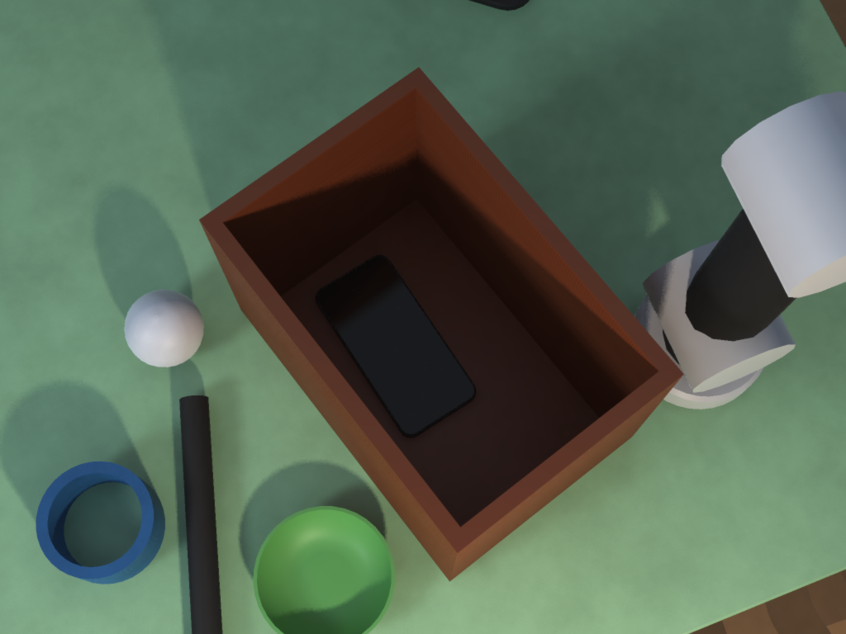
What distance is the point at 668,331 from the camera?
99.7 centimetres

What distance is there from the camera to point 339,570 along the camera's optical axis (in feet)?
3.379

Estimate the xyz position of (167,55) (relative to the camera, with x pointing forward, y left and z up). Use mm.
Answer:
(1173, 242, 248)

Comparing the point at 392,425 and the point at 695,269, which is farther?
the point at 392,425

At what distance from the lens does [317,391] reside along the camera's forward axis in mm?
955

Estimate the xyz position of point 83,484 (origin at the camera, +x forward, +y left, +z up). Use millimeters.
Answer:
(1035, 284, -141)

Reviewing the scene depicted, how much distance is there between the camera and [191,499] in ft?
3.368

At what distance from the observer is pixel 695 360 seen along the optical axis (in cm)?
97.3

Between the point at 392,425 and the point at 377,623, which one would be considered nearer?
the point at 377,623

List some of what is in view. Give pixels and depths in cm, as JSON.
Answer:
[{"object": "phone", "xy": [396, 346], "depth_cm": 107.9}, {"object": "ball", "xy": [163, 328], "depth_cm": 102.7}]

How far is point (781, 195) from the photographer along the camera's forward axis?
74.4 cm

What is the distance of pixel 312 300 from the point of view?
110.0 centimetres

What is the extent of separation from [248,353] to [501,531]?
29.0 cm

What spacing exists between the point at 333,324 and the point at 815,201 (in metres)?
0.477

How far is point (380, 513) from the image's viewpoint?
104.8 centimetres

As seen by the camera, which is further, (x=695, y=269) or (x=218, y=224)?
(x=695, y=269)

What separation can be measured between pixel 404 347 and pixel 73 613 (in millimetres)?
354

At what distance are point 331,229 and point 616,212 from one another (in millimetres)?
267
